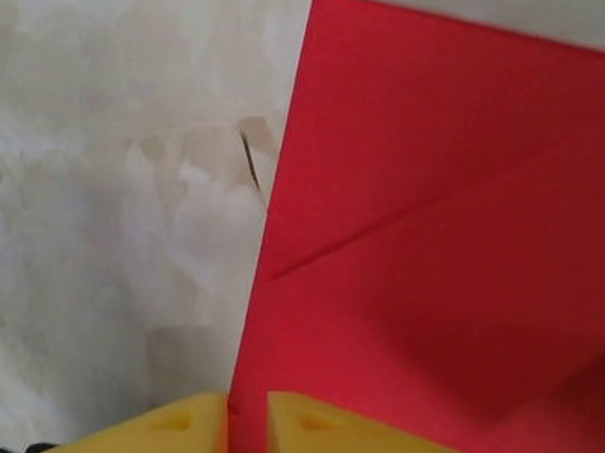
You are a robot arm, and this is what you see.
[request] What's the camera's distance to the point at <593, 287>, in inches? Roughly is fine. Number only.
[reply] 4
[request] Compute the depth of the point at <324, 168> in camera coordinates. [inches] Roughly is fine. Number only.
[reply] 5
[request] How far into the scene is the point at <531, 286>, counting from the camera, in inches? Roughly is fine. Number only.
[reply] 4
